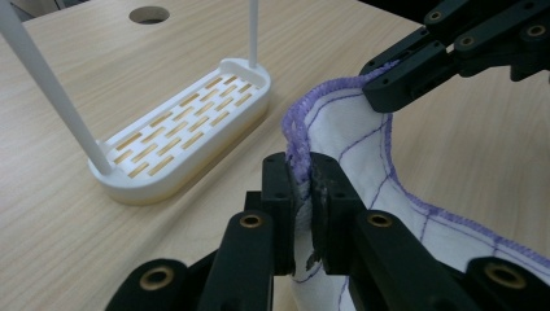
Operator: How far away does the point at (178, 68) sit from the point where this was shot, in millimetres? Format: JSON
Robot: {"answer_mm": 296}
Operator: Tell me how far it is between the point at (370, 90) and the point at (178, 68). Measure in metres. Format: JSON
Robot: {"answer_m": 0.225}
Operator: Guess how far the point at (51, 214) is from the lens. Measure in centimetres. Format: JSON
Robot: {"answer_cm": 18.6}
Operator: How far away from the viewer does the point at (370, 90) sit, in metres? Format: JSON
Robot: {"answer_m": 0.139}
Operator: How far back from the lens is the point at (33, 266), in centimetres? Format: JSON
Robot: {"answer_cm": 16.6}
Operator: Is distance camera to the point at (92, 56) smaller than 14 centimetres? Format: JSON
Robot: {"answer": false}
